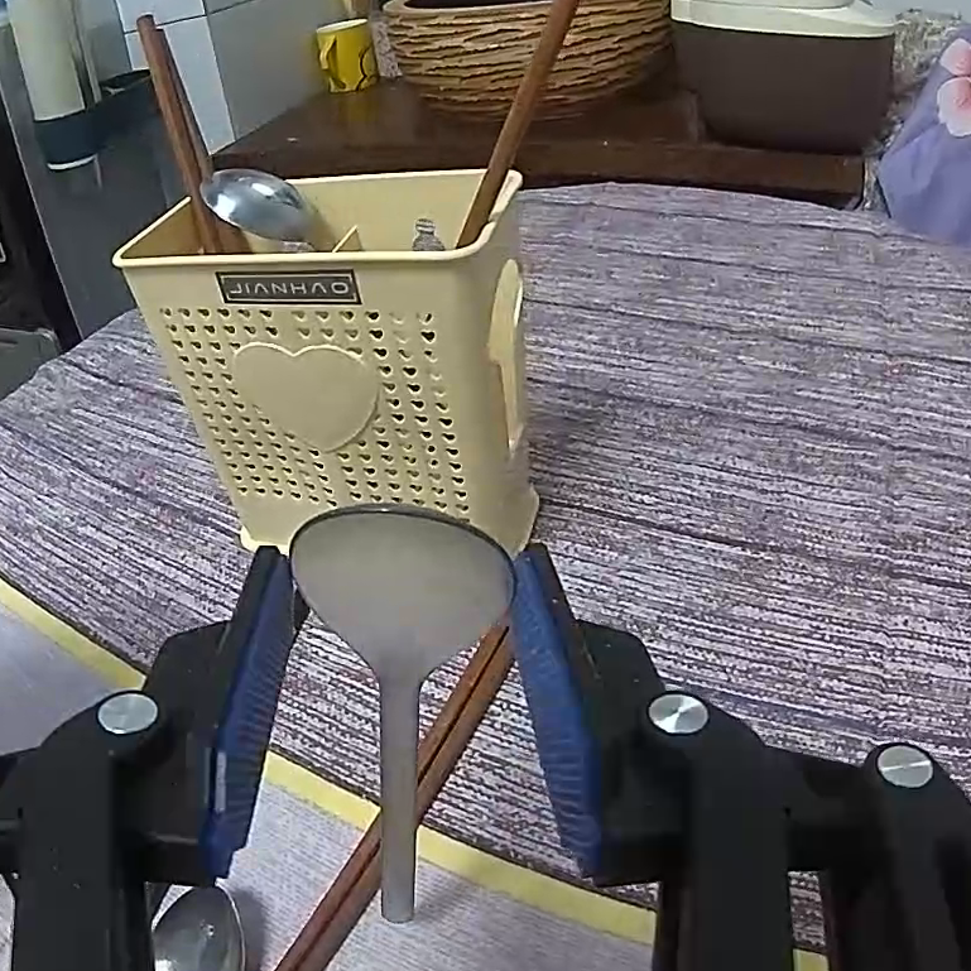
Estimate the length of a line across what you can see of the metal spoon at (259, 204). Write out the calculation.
True size ~ 4.5 cm
Edge pixels: (202, 185), (316, 223)
Size in pixels = sqrt((316 - 202)**2 + (223 - 185)**2) = 120 px
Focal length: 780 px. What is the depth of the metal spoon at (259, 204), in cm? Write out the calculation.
Distance from the camera = focal length * true size / size in pixels = 780 * 4.5 / 120 = 29.2 cm
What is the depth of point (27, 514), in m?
0.400
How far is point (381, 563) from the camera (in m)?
0.132
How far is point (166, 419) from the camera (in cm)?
45.8
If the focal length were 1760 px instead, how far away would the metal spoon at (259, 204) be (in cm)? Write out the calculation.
Distance from the camera = focal length * true size / size in pixels = 1760 * 4.5 / 120 = 66.0 cm
